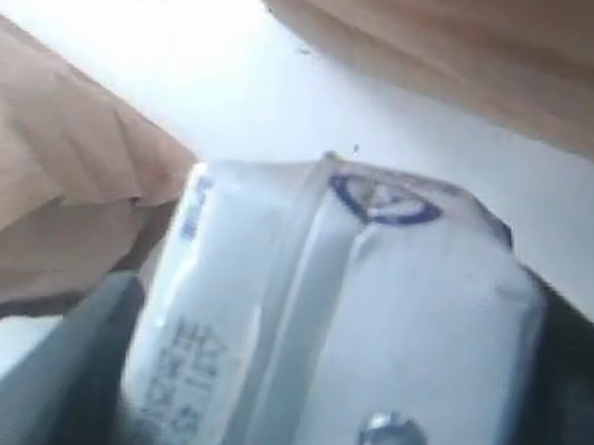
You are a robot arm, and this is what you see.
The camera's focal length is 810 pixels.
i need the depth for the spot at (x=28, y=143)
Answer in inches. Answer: 7.0 in.
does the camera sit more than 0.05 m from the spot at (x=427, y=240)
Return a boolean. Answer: True
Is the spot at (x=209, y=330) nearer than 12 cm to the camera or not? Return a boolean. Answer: True
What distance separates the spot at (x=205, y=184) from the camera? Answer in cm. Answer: 8.8 cm.
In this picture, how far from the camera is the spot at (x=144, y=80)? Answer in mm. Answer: 276 mm.
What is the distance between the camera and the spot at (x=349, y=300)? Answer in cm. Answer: 8.3 cm.
